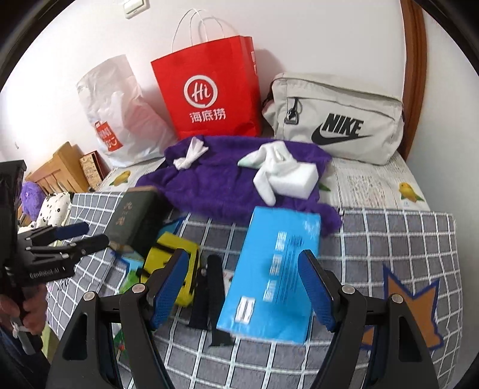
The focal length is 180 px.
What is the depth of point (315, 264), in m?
0.094
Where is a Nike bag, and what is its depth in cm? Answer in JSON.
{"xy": [335, 119], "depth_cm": 32.3}
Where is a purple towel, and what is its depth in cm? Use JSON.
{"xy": [221, 182], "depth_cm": 36.0}
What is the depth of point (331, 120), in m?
0.326
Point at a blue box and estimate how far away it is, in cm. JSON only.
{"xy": [275, 269], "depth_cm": 17.9}
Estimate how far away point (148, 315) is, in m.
0.059
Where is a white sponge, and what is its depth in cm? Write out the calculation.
Pixel: (299, 179)
Edges: (276, 193), (318, 173)
Size in the image = √((318 − 276)² + (193 − 173)²) = 47 px
Real size ≈ 7.5 cm
Depth = focal length × real size / size in the image = 180 × 7.5 / 47 = 28.7 cm
